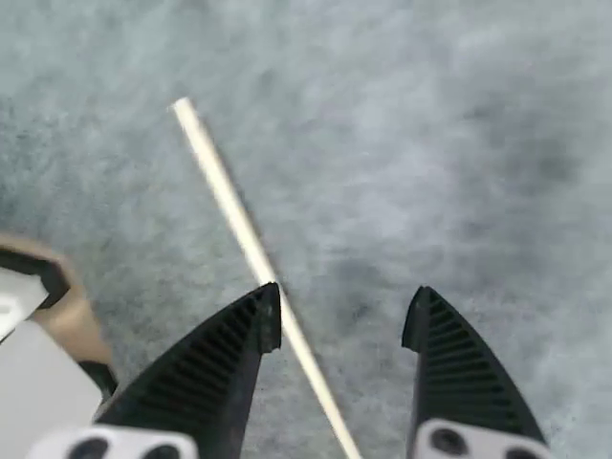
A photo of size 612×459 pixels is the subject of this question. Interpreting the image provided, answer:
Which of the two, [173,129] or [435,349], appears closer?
[435,349]

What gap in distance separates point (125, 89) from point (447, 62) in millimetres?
107

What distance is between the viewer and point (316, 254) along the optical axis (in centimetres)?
17.5

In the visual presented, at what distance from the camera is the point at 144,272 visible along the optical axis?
0.565 feet

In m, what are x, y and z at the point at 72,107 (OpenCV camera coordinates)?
(-0.076, -0.038, 0.145)

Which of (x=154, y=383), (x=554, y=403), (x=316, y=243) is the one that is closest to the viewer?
(x=154, y=383)

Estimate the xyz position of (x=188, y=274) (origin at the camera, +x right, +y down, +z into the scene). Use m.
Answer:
(-0.045, 0.021, 0.175)

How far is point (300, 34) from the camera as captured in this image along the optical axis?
14.0 cm

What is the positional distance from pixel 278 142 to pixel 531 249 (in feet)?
0.367

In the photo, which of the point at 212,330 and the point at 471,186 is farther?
the point at 471,186

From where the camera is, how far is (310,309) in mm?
186

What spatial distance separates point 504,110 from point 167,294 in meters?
0.146

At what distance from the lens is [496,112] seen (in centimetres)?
15.5

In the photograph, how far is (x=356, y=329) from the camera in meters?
0.191

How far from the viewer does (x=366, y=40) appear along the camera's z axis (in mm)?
142

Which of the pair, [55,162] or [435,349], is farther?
[55,162]

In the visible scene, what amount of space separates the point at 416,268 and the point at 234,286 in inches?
2.96

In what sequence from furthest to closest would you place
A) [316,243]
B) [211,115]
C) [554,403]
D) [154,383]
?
1. [554,403]
2. [316,243]
3. [211,115]
4. [154,383]

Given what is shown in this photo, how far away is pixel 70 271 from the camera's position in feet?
0.559

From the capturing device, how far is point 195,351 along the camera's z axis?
0.099 metres

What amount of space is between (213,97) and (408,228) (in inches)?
3.47

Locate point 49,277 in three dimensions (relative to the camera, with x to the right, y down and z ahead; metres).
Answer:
(-0.097, 0.021, 0.168)

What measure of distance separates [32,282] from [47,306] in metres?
0.016
